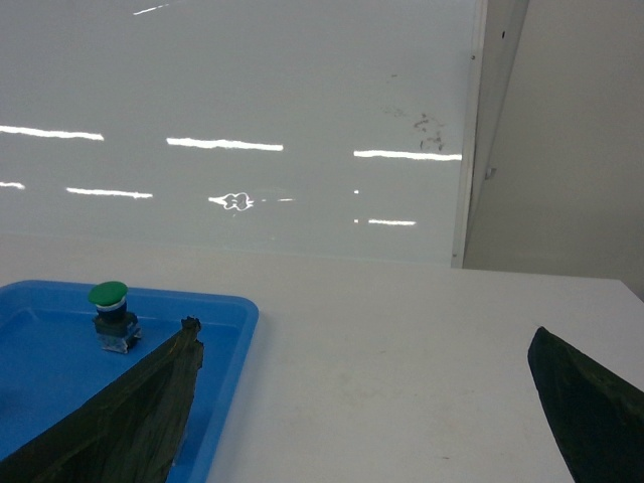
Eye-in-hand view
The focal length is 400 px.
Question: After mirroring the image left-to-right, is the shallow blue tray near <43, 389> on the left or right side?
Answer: right

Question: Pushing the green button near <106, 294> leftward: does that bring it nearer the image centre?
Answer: no

